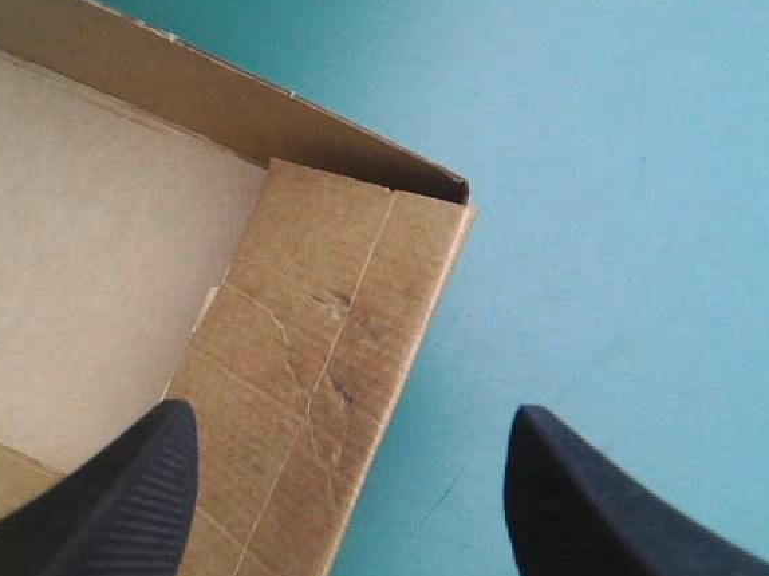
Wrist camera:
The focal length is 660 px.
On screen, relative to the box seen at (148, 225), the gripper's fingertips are lower.
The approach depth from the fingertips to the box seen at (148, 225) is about 20 centimeters.
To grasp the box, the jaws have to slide left.
